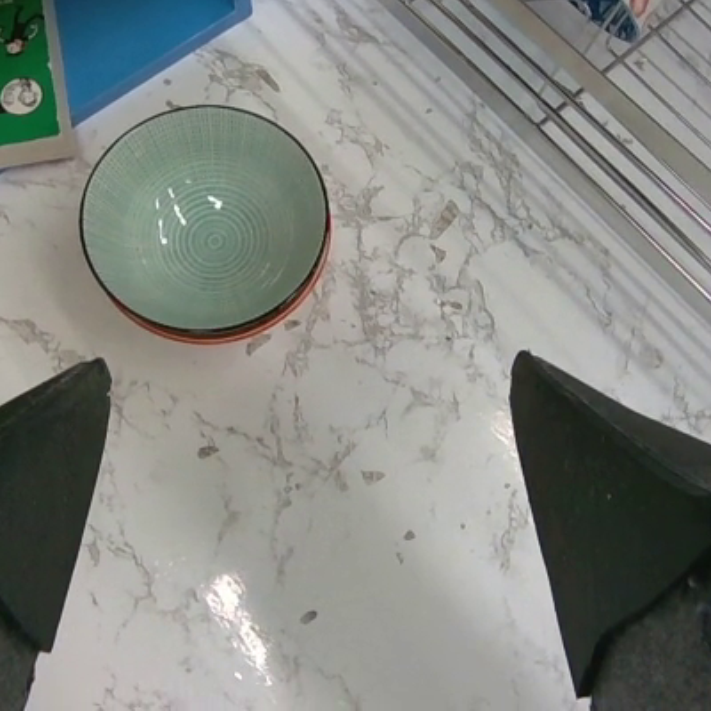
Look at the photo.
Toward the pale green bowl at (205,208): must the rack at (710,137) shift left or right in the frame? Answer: left
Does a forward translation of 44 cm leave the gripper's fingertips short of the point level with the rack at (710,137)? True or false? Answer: false
